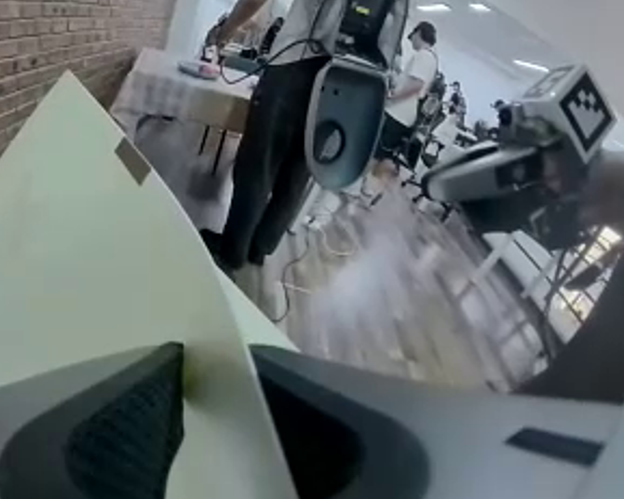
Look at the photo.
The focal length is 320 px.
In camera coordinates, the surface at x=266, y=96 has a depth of four feet.
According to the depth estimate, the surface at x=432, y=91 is nine feet from the camera.
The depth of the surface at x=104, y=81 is four feet.
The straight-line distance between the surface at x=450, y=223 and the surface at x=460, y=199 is eleven feet.
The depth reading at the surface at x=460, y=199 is one foot.
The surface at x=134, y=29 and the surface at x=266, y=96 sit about four feet from each other.
